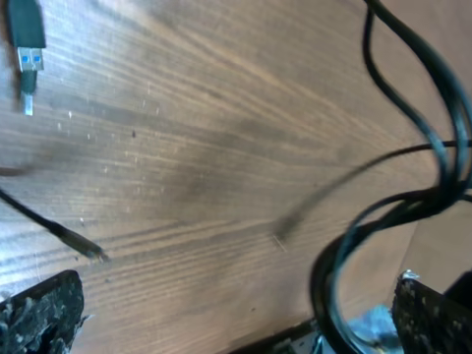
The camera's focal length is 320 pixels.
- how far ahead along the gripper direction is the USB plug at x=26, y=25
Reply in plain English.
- Projected onto the approach axis, the distance from the fingertips to the USB plug at x=26, y=25 comes to 12.4 cm.
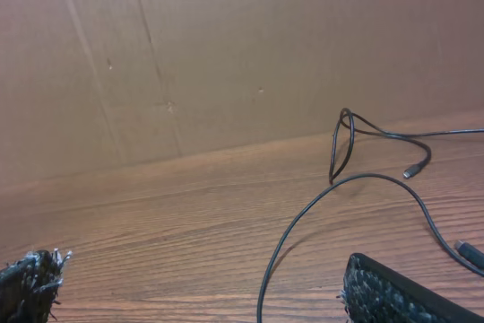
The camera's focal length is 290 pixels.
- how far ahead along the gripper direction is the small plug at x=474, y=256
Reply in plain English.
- Projected onto the approach axis, the distance from the fingertips to the small plug at x=474, y=256 comes to 13.6 cm.
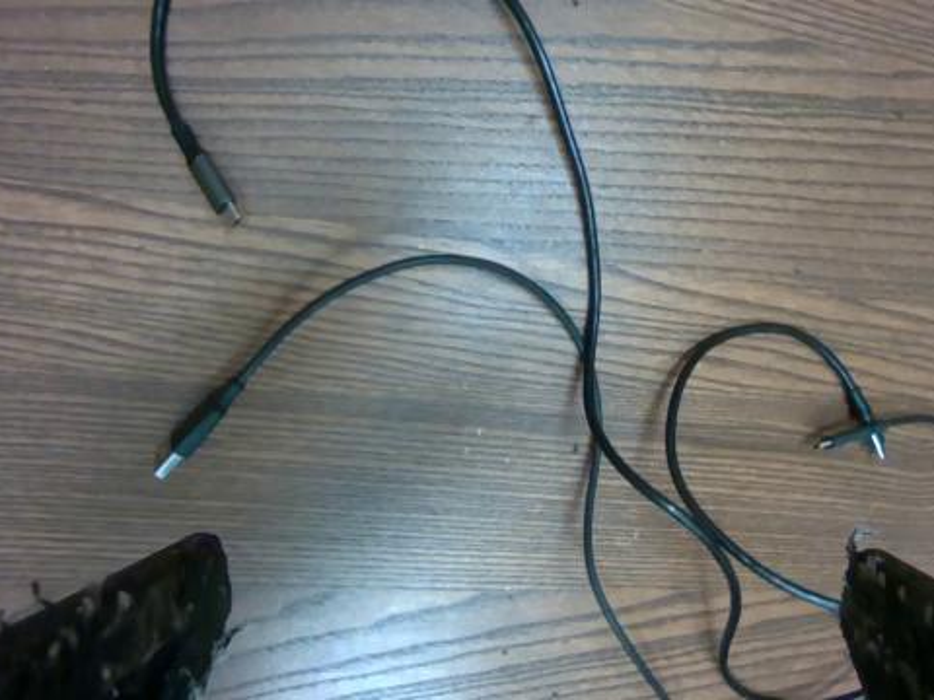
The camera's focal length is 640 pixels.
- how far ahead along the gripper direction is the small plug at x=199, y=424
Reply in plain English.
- Projected onto the approach axis, the distance from the fingertips to the small plug at x=199, y=424 comes to 14.4 cm.
